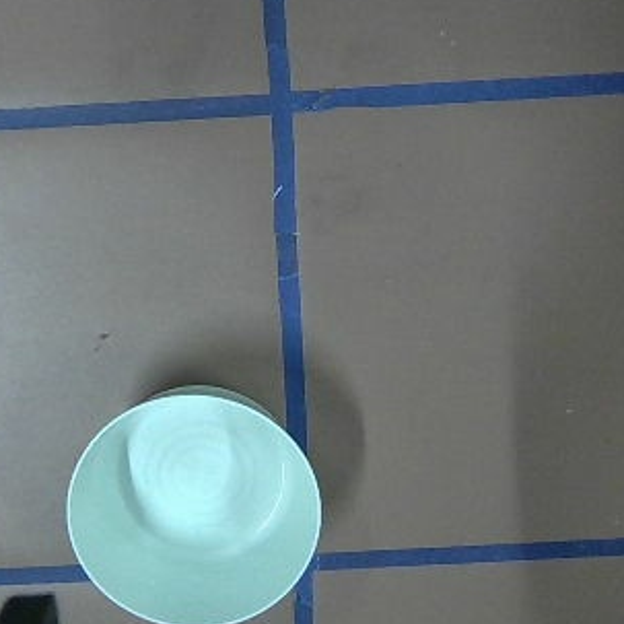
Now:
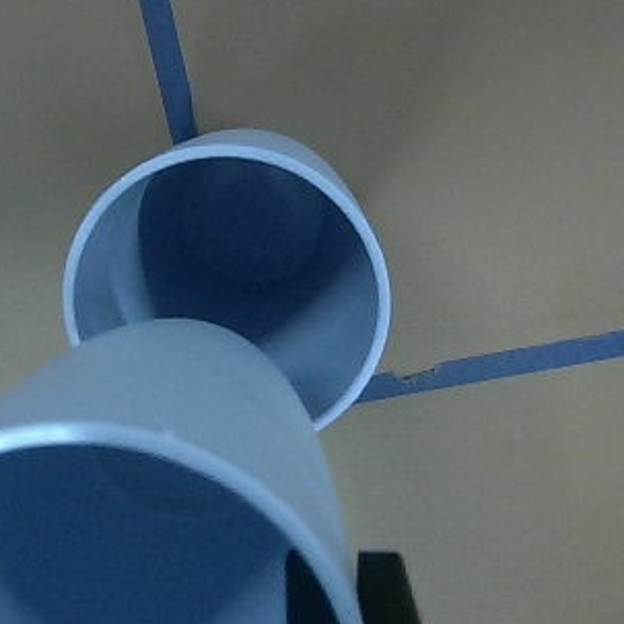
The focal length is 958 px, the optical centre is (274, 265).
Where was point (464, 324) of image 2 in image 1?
out of view
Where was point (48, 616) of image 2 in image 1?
out of view
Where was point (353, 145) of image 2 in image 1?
out of view
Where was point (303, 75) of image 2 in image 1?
out of view
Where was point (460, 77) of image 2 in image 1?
out of view
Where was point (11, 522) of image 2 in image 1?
out of view
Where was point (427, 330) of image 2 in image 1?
out of view
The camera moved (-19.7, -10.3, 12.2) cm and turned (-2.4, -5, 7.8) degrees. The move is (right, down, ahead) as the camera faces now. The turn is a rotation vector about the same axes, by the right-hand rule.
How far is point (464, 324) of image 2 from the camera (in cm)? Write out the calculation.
In image 1: out of view, so can't triangulate
Depth ≈ 33.3 cm
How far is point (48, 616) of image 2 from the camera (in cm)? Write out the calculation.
In image 1: out of view, so can't triangulate
Depth ≈ 19.5 cm
